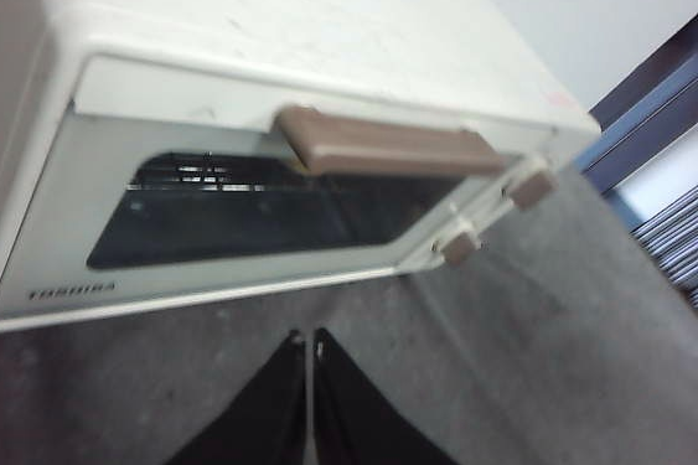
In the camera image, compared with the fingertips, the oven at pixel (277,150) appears higher.
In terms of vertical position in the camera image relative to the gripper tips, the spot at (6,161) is further up.
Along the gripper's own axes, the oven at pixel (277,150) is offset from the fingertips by 14 millimeters left, 14 millimeters up and 113 millimeters forward.
